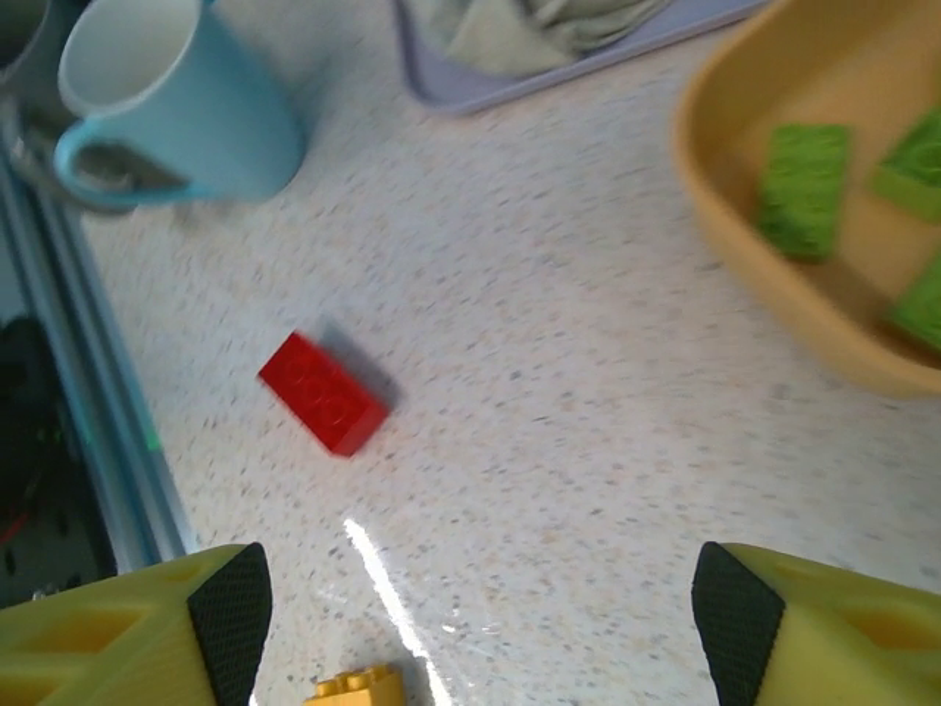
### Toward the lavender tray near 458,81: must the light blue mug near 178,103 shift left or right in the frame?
Right.

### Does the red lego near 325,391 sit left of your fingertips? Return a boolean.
True

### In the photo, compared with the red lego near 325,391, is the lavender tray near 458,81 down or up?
Up.

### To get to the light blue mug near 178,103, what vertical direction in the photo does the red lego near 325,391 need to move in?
Up.

